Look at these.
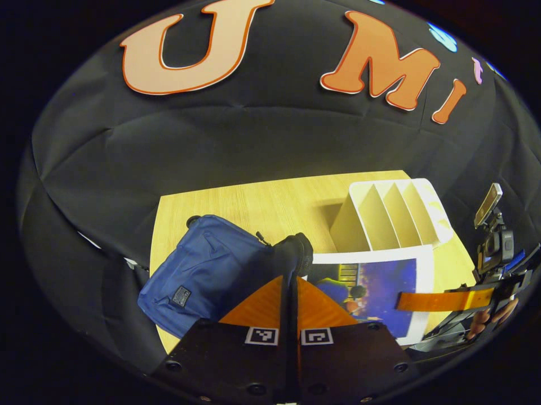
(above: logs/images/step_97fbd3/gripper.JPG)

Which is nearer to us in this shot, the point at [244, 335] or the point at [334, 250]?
the point at [244, 335]
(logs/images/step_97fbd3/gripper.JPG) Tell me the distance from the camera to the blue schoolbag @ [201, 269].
about 33.0 cm
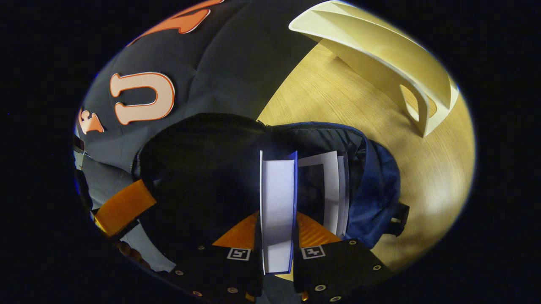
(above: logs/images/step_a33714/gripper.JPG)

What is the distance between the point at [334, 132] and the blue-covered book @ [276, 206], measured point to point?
about 16.8 cm
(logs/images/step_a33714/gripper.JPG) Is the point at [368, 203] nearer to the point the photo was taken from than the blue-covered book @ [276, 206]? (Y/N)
N
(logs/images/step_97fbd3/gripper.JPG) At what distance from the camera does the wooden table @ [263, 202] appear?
about 59.0 cm
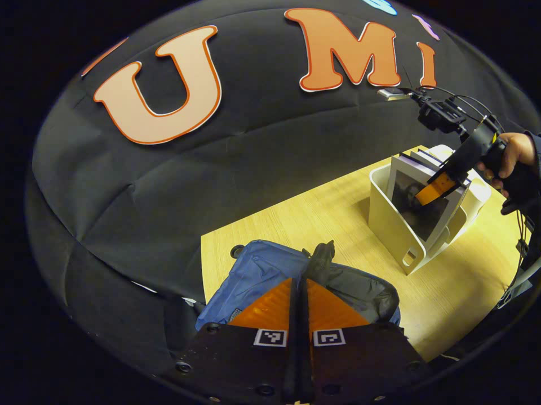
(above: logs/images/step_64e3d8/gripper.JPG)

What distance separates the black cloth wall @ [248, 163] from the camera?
about 48.9 cm
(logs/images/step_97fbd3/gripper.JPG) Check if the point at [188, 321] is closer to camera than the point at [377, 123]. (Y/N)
Y
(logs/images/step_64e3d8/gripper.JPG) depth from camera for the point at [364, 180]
about 61.6 cm
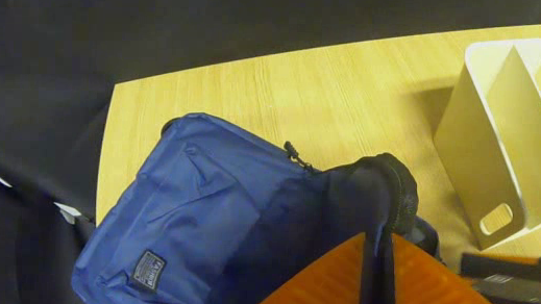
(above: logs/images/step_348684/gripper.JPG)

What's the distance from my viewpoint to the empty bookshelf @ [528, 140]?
about 32.9 cm
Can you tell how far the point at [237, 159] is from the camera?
about 39.4 cm
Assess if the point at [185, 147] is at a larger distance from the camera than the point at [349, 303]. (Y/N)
Y
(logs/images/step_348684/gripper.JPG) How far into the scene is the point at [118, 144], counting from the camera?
about 54.4 cm
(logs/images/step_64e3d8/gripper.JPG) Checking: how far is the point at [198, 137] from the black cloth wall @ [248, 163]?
about 16.6 cm
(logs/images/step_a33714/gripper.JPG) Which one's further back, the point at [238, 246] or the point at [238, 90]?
the point at [238, 90]
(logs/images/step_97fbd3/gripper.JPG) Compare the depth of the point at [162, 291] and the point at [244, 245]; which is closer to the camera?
the point at [162, 291]
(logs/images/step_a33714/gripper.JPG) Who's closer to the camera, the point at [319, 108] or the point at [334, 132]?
the point at [334, 132]
